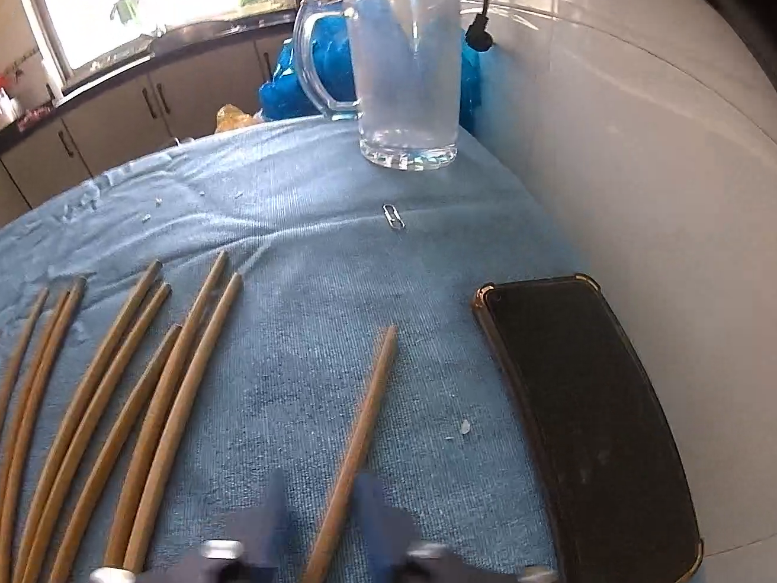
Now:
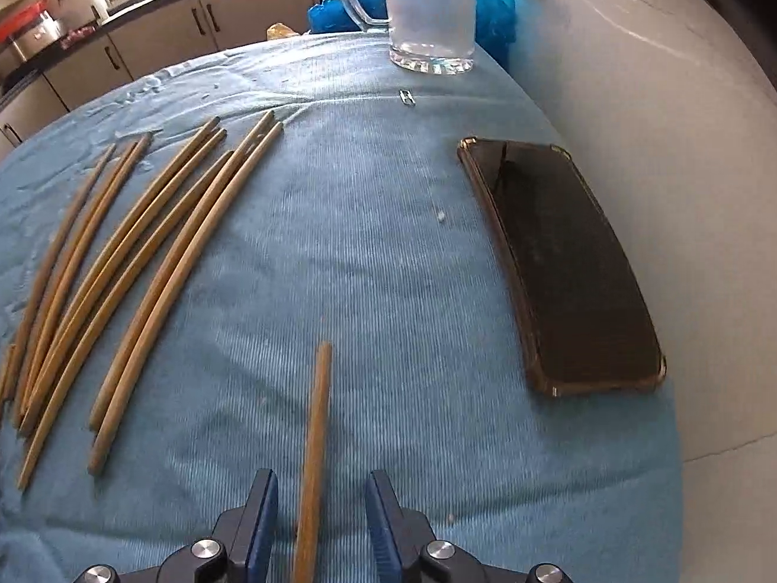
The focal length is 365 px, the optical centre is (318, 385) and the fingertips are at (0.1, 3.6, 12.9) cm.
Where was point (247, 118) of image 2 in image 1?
[195, 262]
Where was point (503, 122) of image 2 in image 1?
[510, 240]
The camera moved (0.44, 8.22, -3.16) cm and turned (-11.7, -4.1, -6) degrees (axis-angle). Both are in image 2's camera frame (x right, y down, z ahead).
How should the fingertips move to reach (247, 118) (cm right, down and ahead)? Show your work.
Same point in image 1: (195, 262)
Lens distortion: too large to triangulate
Depth ≈ 21.8 cm
Right of the camera ≈ -5.4 cm
Down from the camera ≈ -20.3 cm
From the fingertips = (right, down, depth) − fingertips = (-5.4, -20.3, 21.8) − (0.1, 3.6, 12.9) = (-5.5, -23.9, 8.9) cm
Between the fingers? no
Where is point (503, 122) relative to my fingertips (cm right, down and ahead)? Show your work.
Same point in image 1: (510, 240)
Lens distortion: too large to triangulate
Depth ≈ 18.6 cm
Right of the camera ≈ 13.4 cm
Down from the camera ≈ -19.0 cm
From the fingertips = (right, down, depth) − fingertips = (13.4, -19.0, 18.6) − (0.1, 3.6, 12.9) = (13.3, -22.6, 5.7) cm
Between the fingers? no
